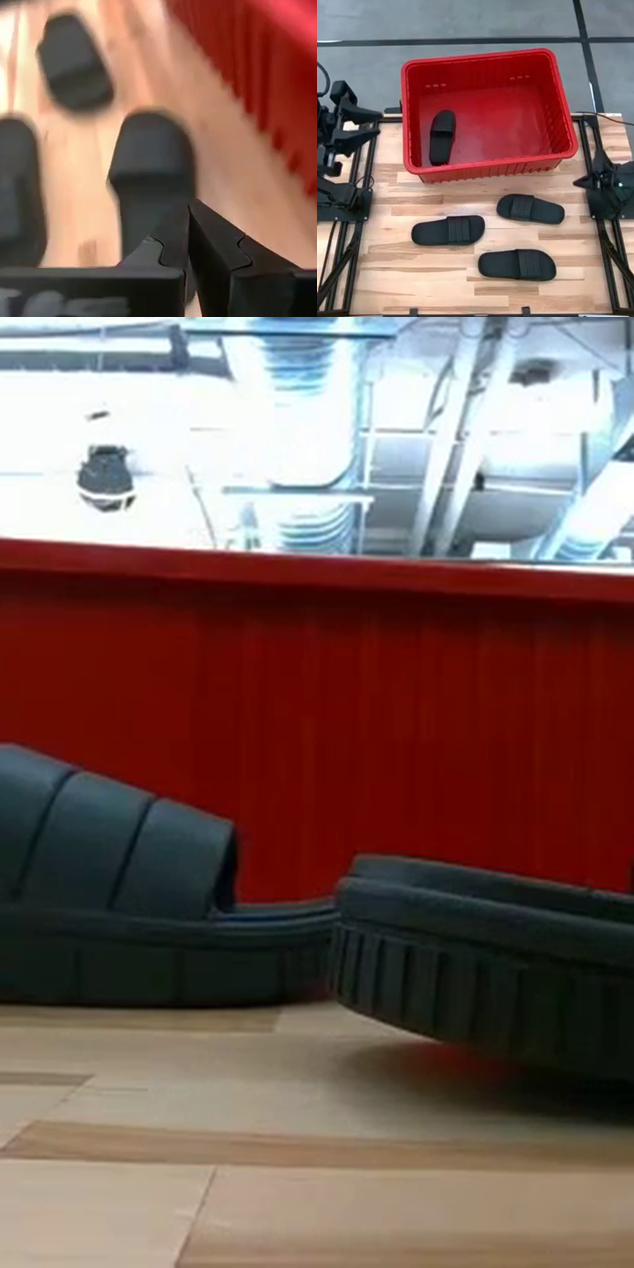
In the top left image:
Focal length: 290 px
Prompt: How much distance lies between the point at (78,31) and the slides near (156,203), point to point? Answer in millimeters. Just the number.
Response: 305

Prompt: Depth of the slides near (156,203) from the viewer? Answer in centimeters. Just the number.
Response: 31.2

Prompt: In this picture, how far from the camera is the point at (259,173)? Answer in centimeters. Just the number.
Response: 32.8

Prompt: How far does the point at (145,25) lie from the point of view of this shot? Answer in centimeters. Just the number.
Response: 51.2

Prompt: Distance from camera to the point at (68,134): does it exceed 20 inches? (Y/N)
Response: N.

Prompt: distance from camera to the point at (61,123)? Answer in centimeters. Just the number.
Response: 43.5

